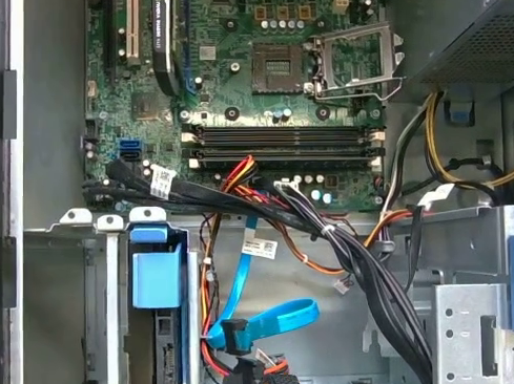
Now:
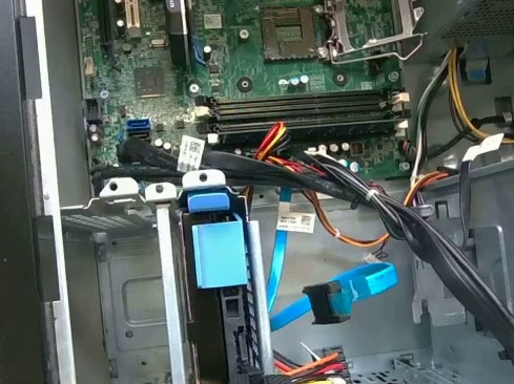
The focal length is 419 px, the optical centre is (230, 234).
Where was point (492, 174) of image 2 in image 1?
[439, 222]
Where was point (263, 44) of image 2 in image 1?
[252, 77]
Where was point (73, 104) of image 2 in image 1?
[74, 122]
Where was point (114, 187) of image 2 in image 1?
[71, 215]
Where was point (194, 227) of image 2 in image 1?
[135, 255]
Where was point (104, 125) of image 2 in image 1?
[100, 143]
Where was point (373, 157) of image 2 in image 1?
[348, 190]
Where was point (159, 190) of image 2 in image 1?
[109, 221]
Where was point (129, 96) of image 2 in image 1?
[125, 117]
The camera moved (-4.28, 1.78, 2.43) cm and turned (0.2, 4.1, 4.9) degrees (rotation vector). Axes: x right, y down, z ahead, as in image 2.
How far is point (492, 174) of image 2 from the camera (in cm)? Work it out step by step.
Same point in image 1: (439, 222)
Lens distortion: small
Corrected for the turn = (439, 222) rotated by (-0.2, -4.1, -4.9) degrees = (401, 208)
Shift in x = 401 - 492 = -91 px
Pixels from centre = 401 - 230 = 171 px
Depth = (focal length * move right - pixels from centre * move ahead) / shift = (419 * (-4.28) - 171 * 2.43) / (-91) = (-1793.32 - 415.53) / (-91) = -2208.85 / (-91) = 24.3 cm
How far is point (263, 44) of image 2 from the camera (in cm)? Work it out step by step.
Same point in image 1: (252, 77)
Lens distortion: small
Corrected for the turn = (252, 77) rotated by (-0.2, -4.1, -4.9) degrees = (209, 79)
Shift in x = 209 - 263 = -54 px
Pixels from centre = 209 - 230 = -21 px
Depth = (focal length * move right - pixels from centre * move ahead) / shift = (419 * (-4.28) - (-21) * 2.43) / (-54) = (-1793.32 - (-51.03)) / (-54) = -1742.29 / (-54) = 32.3 cm
